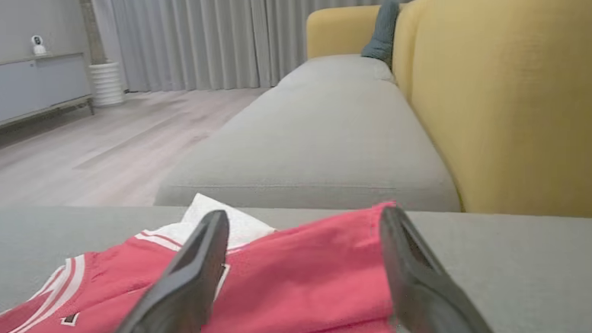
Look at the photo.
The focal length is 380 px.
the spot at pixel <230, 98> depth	3447mm
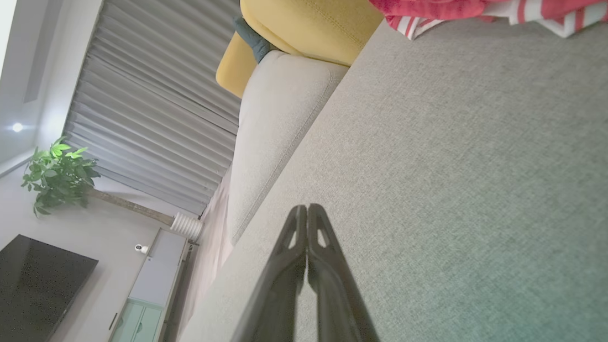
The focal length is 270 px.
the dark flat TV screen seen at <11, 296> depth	1968mm
